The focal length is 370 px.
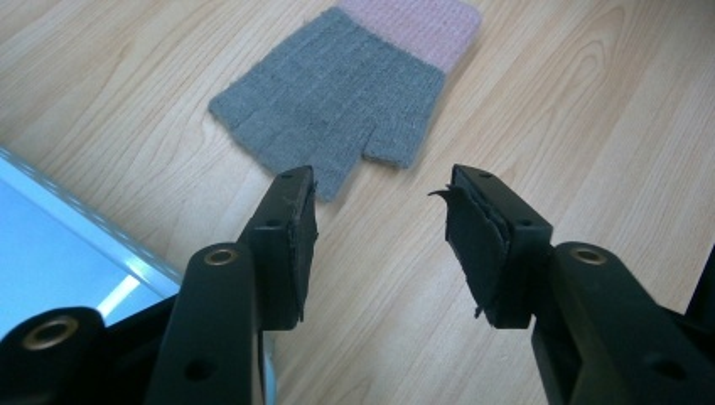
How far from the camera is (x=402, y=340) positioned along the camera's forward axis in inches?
7.39

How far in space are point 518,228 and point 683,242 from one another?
212mm

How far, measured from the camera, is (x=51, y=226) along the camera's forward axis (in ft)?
0.618

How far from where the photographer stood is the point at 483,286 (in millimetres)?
88

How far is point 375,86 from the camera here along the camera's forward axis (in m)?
0.214

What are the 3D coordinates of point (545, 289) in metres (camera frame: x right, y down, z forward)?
(0.039, 0.018, 0.076)

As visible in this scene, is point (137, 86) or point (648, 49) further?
point (648, 49)

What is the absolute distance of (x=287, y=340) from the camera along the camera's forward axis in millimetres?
183

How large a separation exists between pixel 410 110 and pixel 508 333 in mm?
132

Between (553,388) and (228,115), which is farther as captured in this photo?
(228,115)

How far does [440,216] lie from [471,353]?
0.073 m

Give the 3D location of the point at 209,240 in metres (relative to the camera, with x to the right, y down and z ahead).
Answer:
(-0.078, 0.020, 0.194)

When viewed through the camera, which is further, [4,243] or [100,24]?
[100,24]

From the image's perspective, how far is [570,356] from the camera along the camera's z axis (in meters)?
0.067

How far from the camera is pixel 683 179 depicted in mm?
225

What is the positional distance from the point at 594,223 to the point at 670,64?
133mm

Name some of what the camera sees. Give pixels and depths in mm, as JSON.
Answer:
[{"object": "light blue plastic basket", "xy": [68, 253], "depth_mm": 185}]

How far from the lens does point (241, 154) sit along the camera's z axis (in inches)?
8.19
